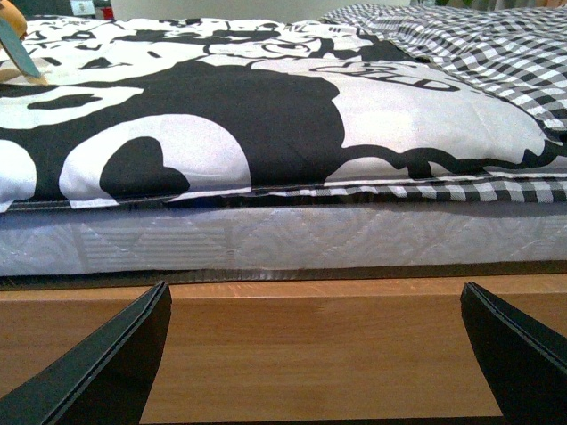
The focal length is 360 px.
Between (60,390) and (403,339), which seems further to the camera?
(403,339)

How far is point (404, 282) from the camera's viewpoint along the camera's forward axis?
0.824 feet

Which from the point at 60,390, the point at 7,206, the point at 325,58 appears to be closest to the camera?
the point at 60,390

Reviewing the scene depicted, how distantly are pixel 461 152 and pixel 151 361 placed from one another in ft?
0.707

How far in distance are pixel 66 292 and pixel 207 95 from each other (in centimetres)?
16.9

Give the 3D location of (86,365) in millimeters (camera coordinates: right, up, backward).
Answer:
(-37, -29, -66)

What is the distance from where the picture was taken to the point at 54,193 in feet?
0.689

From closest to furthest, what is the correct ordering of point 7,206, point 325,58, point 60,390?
point 60,390 < point 7,206 < point 325,58

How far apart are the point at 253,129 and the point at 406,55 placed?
0.367 m

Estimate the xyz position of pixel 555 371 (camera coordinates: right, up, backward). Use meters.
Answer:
(0.053, -0.031, -0.068)

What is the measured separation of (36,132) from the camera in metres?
0.226

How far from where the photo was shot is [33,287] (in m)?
0.244

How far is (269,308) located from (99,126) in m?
0.165

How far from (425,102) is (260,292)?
17.9 centimetres

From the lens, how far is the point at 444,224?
237 millimetres

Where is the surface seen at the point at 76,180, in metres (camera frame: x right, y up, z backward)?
(-0.121, 0.019, -0.206)

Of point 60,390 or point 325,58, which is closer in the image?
point 60,390

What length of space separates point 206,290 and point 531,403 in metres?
0.199

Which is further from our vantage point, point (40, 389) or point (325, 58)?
point (325, 58)

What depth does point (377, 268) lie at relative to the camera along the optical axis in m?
0.256

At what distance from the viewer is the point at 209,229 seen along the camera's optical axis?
0.754 feet

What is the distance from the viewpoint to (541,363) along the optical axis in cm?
7.1

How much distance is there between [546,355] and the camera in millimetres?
70
